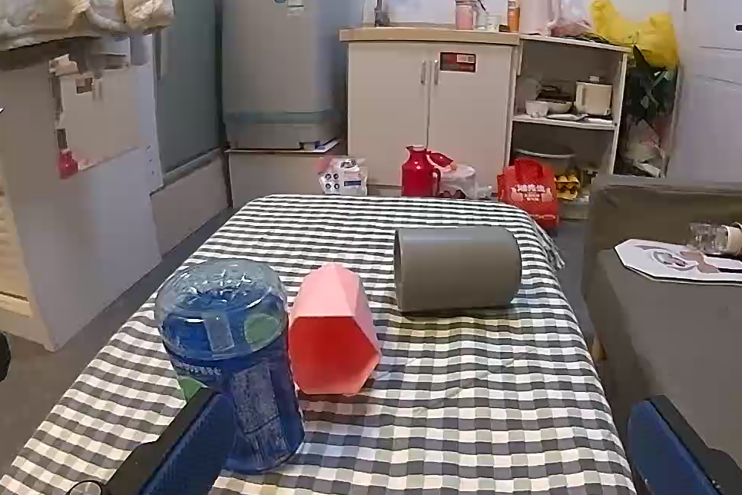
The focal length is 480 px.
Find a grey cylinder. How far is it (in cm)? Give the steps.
Pixel: (441, 266)
Endpoints: (394, 270), (521, 267)
Apparent size = √((521 - 394)² + (270 - 267)²) = 127 px
Actual size ≈ 10.3 cm
Depth = focal length × actual size / apparent size = 480 × 10.3 / 127 = 38.9 cm
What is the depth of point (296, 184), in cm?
200.7
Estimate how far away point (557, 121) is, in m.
1.938
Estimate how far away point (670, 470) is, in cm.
8.3
